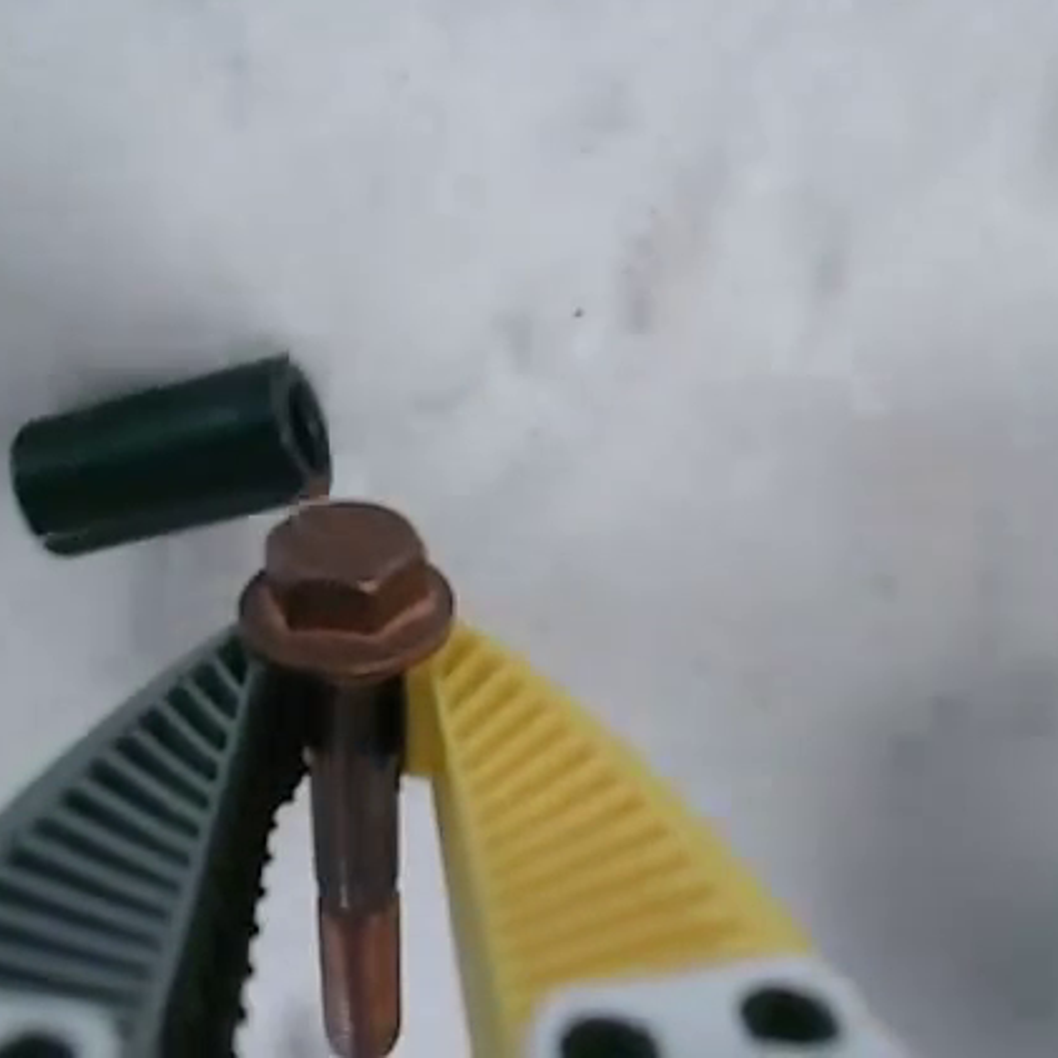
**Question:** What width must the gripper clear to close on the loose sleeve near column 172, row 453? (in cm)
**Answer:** 1.8 centimetres.

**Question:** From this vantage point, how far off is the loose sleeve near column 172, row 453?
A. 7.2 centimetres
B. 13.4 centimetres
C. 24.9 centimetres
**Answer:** B

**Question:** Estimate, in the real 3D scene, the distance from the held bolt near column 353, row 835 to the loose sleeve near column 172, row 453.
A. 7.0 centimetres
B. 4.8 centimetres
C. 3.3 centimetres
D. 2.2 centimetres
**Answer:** B

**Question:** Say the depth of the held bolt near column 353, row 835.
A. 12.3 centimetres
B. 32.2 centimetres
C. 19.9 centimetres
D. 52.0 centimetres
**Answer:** A

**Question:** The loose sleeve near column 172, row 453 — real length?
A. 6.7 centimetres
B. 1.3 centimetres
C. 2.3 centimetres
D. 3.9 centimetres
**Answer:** D

